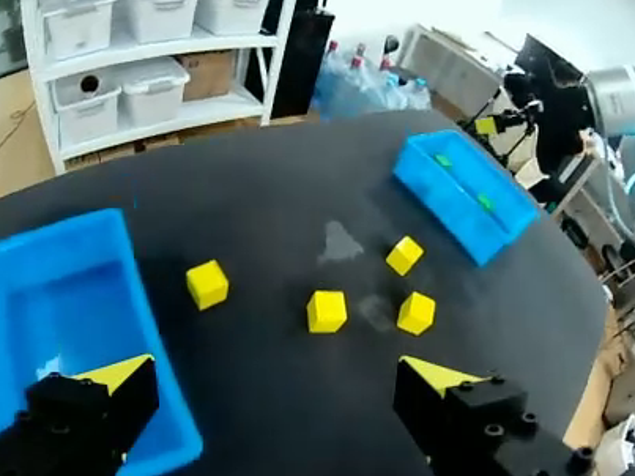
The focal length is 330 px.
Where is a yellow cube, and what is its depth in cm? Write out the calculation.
Position in the image: (205, 279)
Opposite edges: (199, 266), (217, 303)
Size in the image = sqrt((217 - 199)^2 + (303 - 266)^2) = 41 px
Real size: about 4.0 cm
Distance = focal length * real size / size in the image = 330 * 4.0 / 41 = 32.2 cm
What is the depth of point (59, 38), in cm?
88.9
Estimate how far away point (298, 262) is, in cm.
38.0
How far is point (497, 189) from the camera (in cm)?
50.5
